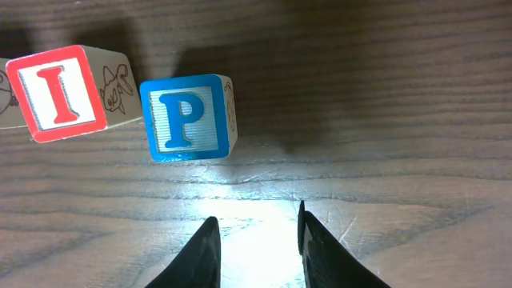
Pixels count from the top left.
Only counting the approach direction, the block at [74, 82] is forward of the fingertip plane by 19 millimetres.
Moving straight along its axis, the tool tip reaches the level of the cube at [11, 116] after 30 millimetres.
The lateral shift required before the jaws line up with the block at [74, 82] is 63 millimetres to the left.
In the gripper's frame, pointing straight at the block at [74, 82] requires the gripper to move up.
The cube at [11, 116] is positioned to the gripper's left.
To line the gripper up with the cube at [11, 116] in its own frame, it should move 101 millimetres to the left and 36 millimetres up.
